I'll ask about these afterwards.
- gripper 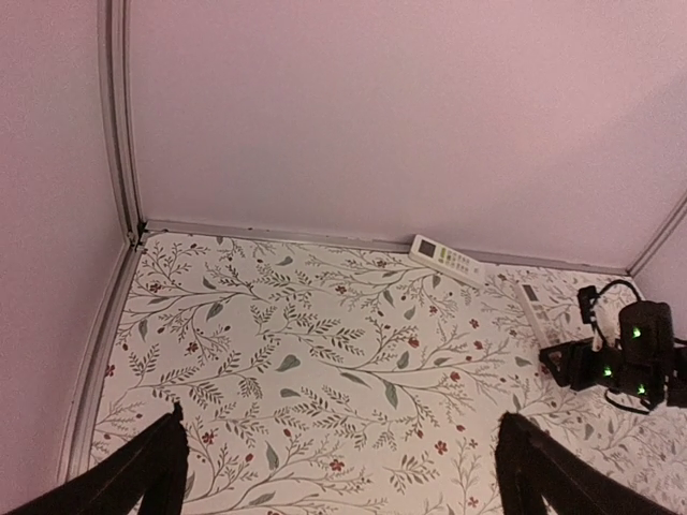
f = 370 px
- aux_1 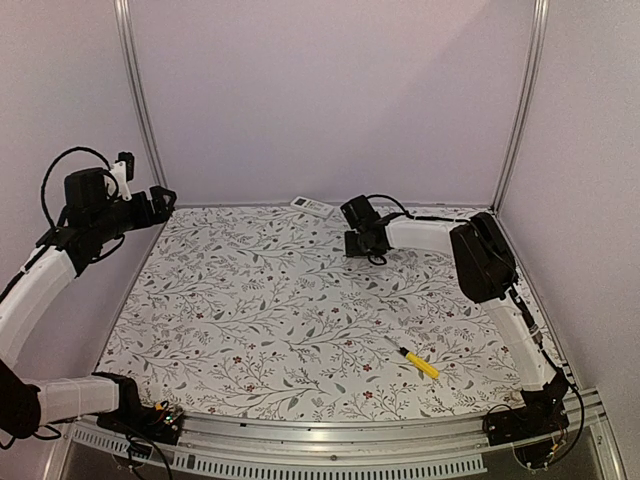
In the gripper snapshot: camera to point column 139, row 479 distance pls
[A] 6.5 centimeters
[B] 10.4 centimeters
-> A
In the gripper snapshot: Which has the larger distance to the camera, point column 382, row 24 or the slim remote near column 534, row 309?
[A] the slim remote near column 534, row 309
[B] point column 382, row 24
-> A
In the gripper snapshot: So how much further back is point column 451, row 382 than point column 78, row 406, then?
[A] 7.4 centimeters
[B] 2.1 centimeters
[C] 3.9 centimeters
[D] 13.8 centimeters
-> D
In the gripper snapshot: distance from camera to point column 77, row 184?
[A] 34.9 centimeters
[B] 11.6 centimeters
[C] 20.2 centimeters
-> A
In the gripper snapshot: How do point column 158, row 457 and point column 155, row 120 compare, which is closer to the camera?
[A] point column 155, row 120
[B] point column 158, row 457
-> B
